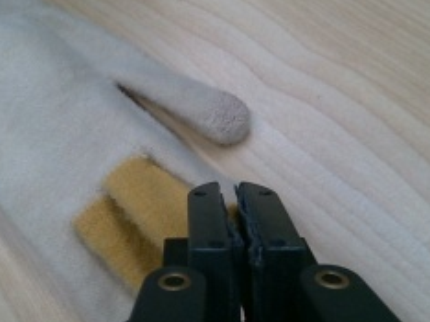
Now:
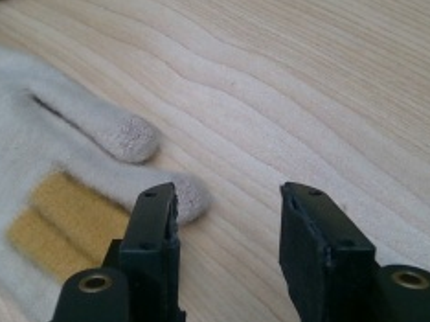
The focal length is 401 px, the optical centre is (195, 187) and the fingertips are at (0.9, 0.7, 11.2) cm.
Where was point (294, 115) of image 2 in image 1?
[385, 138]
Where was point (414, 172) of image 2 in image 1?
out of view
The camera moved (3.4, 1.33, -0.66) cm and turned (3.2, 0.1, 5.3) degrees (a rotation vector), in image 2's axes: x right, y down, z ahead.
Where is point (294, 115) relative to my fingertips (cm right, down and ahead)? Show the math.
In image 1: (385, 138)
Lens distortion: small
Without the rotation = (385, 138) rotated by (-3.2, -0.1, -5.3) degrees = (379, 143)
Shift in x = 379 - 294 = 85 px
Pixels from centre = 379 - 195 = 184 px
Depth = (focal length * move right - pixels from centre * move ahead) / shift = (401 * 3.4 - 184 * (-0.66)) / 85 = (1363.4 - (-121.44)) / 85 = 1484.84 / 85 = 17.5 cm
Right of the camera = (x - centre x) * depth / focal length = (294 - 195) * 17.5 / 401 = 4.3 cm
Down from the camera = (y - centre y) * depth / focal length = (115 - 187) * 17.5 / 401 = -3.1 cm
Offset = (right, down, depth) - fingertips = (4.3, -3.1, 17.5) - (0.9, 0.7, 11.2) = (3.4, -3.8, 6.3) cm
Would closing now pinch that exact spot? no
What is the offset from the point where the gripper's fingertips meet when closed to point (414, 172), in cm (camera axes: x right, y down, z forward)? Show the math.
In image 1: out of view, so can't triangulate
Depth by eye: about 15.5 cm
Right of the camera = (x - centre x) * depth / focal length = (414 - 195) * 15.5 / 401 = 8.5 cm
Down from the camera = (y - centre y) * depth / focal length = (172 - 187) * 15.5 / 401 = -0.6 cm
Offset = (right, down, depth) - fingertips = (8.5, -0.6, 15.5) - (0.9, 0.7, 11.2) = (7.6, -1.3, 4.3) cm
Would closing now pinch that exact spot? no
